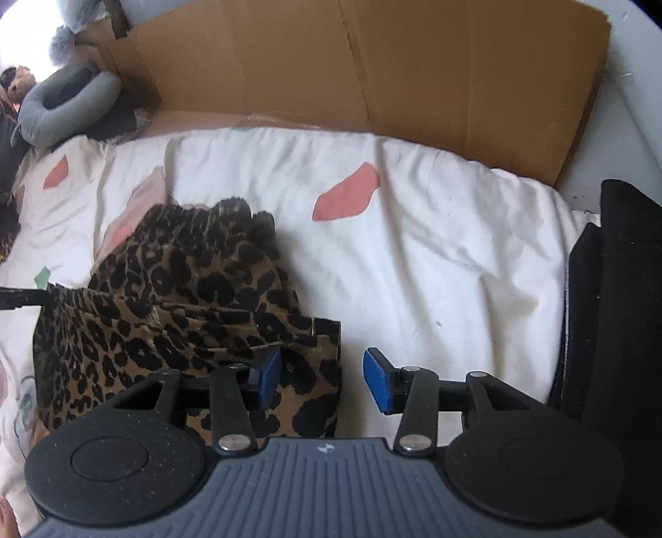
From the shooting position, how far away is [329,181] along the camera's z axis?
28.6cm

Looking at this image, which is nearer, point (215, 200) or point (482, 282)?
point (482, 282)

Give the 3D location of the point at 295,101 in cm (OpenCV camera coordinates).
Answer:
(-4.5, -23.1, 34.2)

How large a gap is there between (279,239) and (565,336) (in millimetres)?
241

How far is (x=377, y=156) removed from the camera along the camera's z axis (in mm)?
280

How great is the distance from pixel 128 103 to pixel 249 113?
0.334m

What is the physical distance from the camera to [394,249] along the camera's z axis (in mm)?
228

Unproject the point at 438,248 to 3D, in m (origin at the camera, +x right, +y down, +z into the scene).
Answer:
(0.082, -0.026, 0.226)

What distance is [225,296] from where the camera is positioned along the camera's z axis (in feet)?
0.686

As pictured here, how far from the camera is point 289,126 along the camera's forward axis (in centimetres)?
37.3

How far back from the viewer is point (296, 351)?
0.548 ft

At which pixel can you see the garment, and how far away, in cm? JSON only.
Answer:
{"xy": [178, 298], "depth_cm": 19.9}

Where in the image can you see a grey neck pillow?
(62,108)

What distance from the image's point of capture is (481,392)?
0.246 feet

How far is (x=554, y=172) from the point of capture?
230mm

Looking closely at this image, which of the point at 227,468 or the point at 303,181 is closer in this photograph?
the point at 227,468

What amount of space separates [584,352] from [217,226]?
283 mm

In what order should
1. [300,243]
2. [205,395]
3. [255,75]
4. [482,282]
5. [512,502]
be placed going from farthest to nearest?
1. [255,75]
2. [300,243]
3. [482,282]
4. [205,395]
5. [512,502]

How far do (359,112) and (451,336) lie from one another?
263 millimetres
